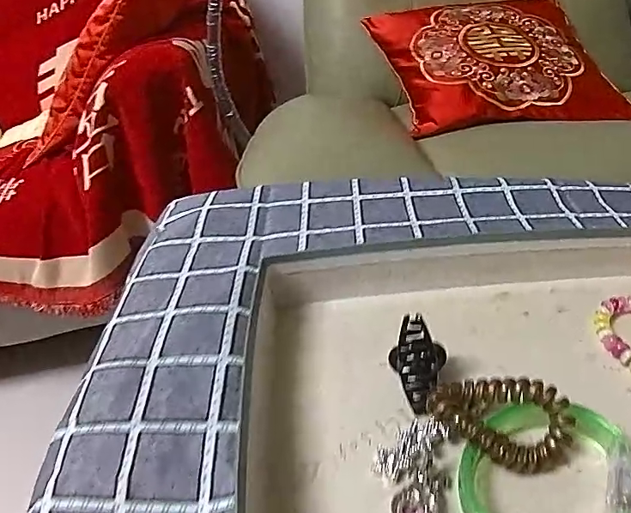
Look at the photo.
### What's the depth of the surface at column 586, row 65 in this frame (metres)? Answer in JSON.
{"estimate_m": 0.864}

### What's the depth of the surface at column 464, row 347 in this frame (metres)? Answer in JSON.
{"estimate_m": 0.256}

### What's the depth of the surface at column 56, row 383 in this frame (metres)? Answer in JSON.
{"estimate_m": 1.115}

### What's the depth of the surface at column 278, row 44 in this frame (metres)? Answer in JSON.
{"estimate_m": 1.517}

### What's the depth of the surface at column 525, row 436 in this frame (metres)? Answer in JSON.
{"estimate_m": 0.194}

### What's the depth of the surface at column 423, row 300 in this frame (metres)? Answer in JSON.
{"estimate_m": 0.293}

